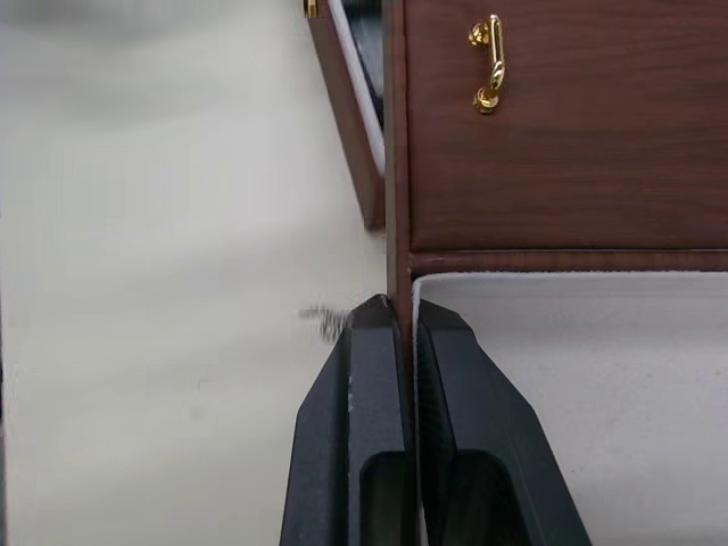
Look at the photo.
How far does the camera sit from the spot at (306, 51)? about 23.8 centimeters
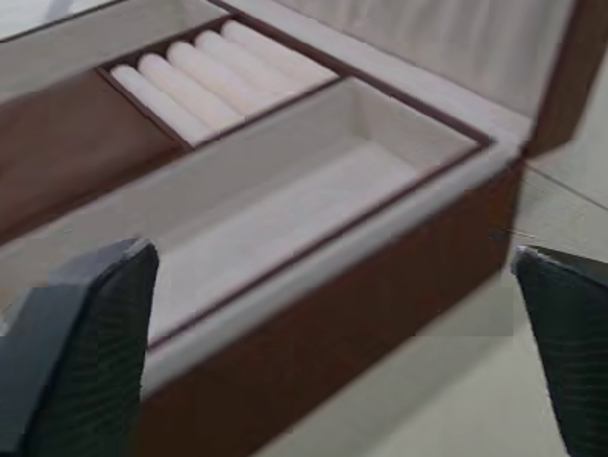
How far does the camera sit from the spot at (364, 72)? about 22.9 centimeters
